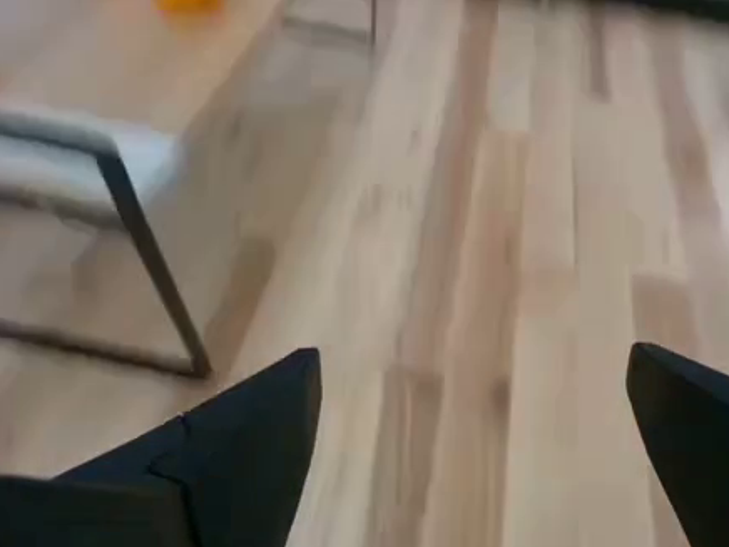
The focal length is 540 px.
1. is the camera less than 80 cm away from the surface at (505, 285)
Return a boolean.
True
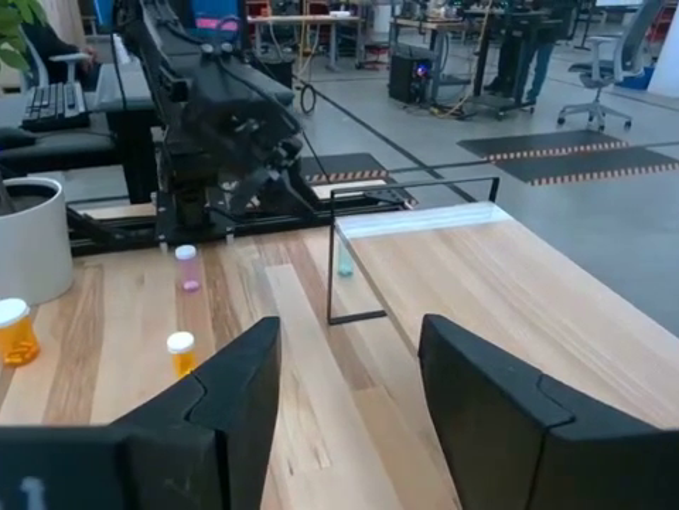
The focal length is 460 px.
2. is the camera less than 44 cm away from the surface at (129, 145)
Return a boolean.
False
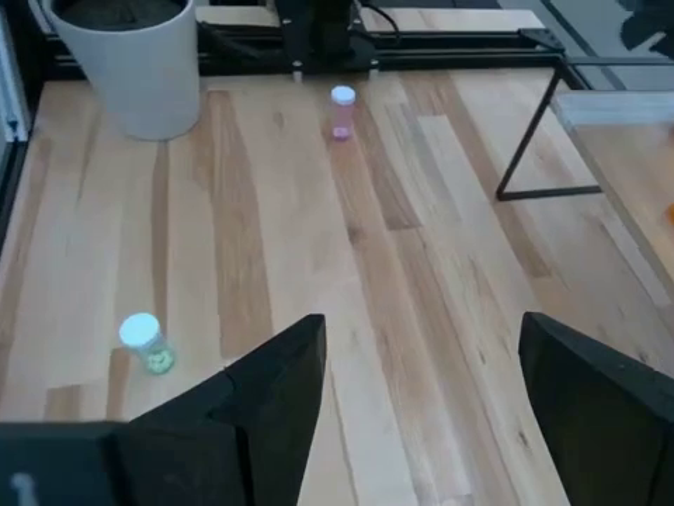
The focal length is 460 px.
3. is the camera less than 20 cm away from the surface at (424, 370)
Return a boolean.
False
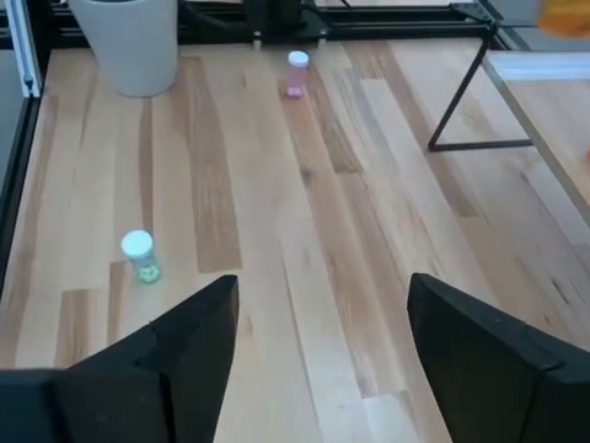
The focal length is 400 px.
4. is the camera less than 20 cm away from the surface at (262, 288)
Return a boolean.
False
